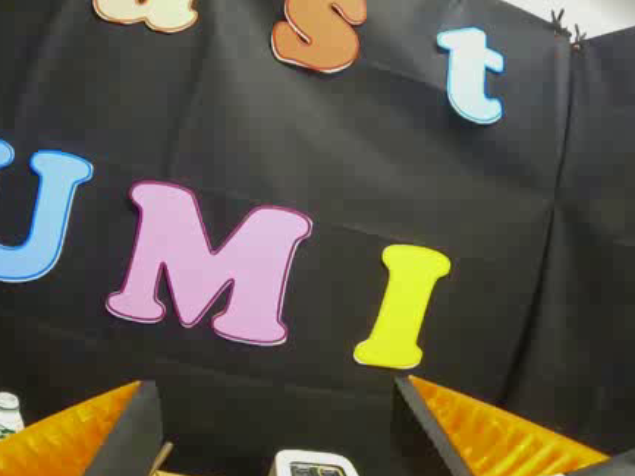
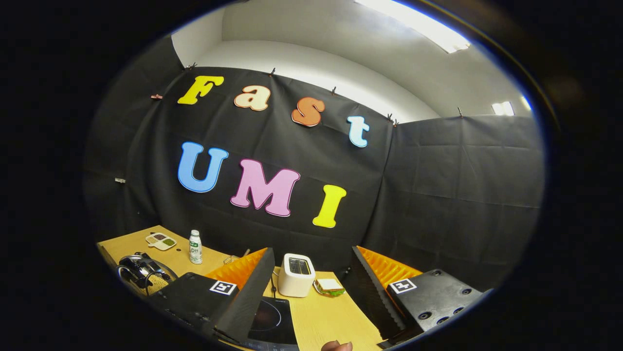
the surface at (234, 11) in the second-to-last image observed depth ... 95 cm
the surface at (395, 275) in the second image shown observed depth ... 8 cm
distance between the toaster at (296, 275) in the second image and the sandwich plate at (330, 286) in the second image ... 21 cm
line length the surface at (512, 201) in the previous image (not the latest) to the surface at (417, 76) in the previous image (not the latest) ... 41 cm
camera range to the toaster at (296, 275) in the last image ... 48 cm
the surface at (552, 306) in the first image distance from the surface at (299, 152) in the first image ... 72 cm
